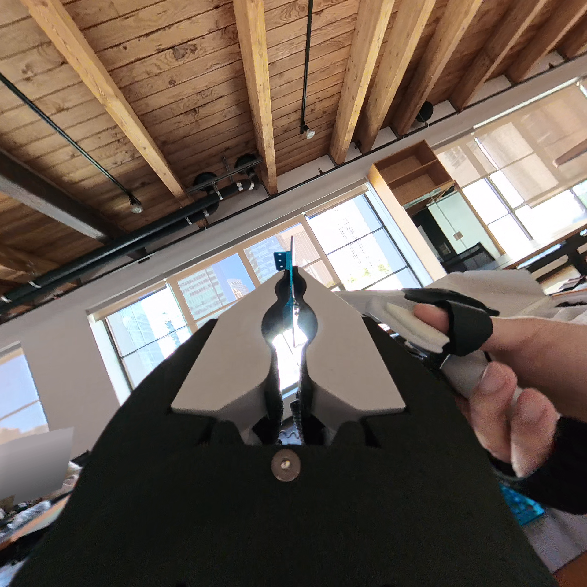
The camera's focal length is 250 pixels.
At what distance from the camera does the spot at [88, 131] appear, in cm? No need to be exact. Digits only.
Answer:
218
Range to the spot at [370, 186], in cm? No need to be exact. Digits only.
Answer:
407
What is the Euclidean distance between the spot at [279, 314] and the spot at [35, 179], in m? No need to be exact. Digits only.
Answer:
3.27
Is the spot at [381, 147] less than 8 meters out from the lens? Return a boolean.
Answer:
true
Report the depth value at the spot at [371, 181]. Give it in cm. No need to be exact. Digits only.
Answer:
401
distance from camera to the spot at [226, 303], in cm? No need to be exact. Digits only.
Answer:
400
